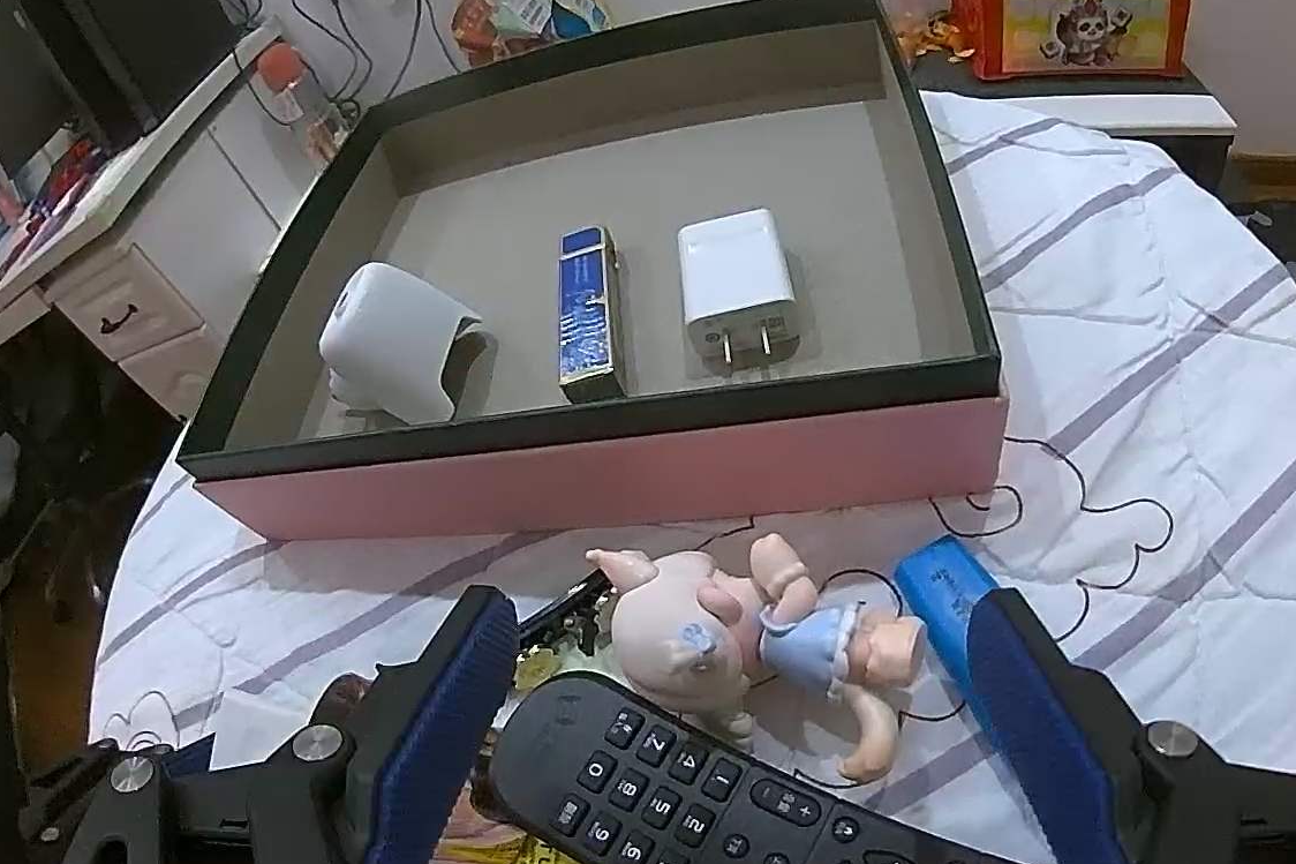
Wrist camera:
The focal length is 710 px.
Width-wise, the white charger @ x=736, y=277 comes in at 1.4 inches.
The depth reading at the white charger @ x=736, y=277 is 9.3 inches.
